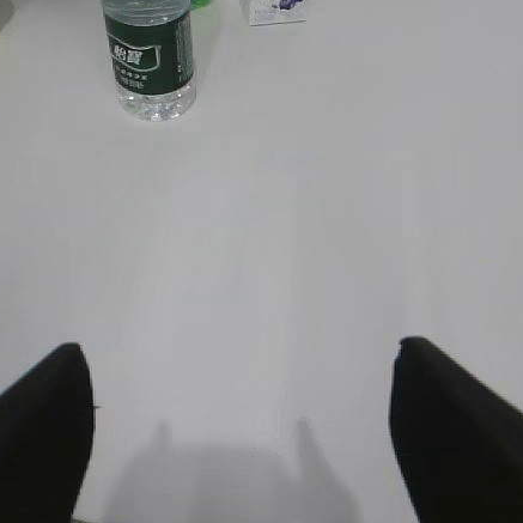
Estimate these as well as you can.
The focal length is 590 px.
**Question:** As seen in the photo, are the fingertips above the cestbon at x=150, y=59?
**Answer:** no

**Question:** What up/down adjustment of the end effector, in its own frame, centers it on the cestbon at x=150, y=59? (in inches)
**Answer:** up 1.4 inches

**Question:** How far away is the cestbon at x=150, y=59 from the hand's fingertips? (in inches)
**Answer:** around 12.2 inches

